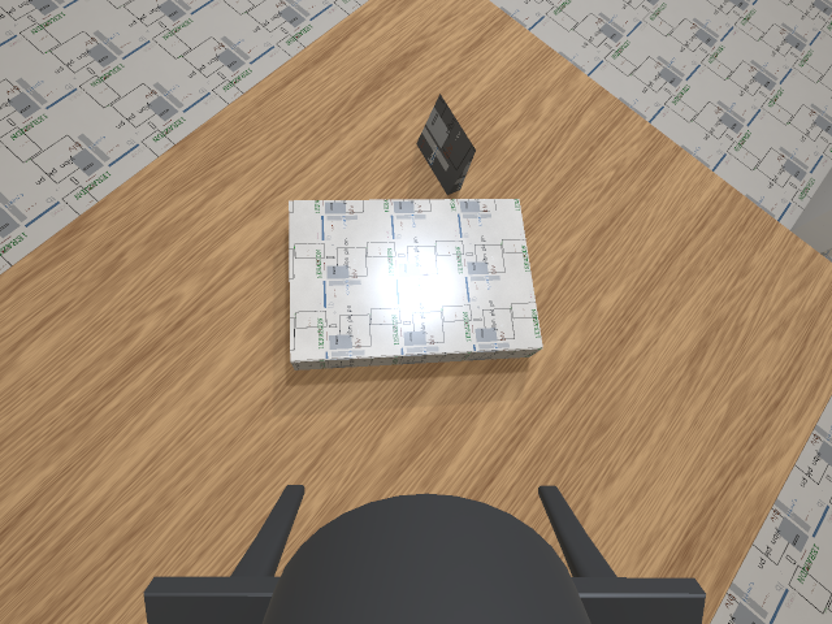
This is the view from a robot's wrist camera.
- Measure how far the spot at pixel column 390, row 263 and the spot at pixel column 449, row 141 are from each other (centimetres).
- 12.6 centimetres.
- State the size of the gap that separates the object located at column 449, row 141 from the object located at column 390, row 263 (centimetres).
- 2.2 centimetres.
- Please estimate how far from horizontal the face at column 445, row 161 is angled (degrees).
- 77°.
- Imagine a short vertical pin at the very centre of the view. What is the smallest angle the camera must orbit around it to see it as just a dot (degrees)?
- 19°.
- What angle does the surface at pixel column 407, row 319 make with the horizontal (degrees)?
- 0°.
